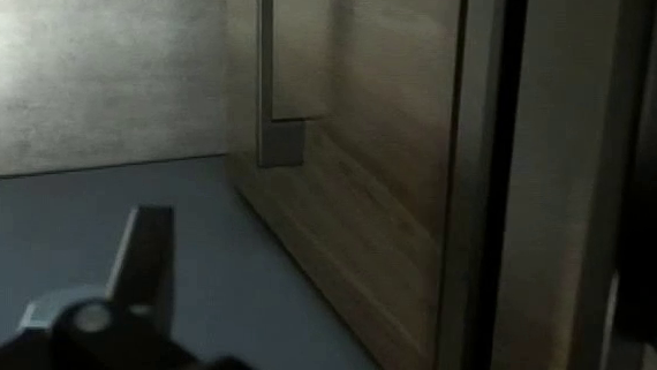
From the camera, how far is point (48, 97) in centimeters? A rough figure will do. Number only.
83
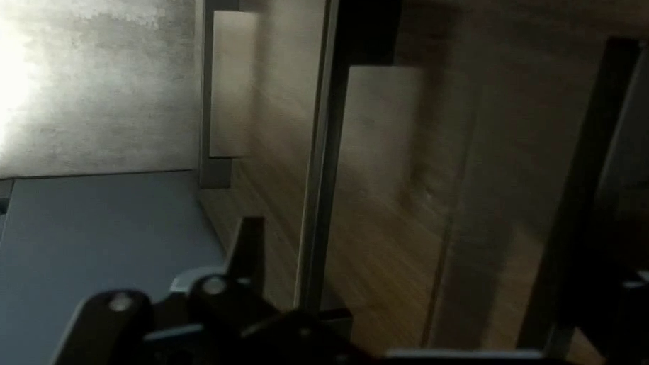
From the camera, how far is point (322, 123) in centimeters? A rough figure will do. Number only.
27
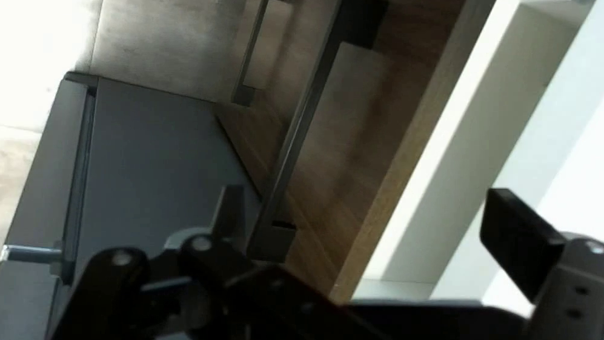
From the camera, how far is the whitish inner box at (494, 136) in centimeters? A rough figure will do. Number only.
41
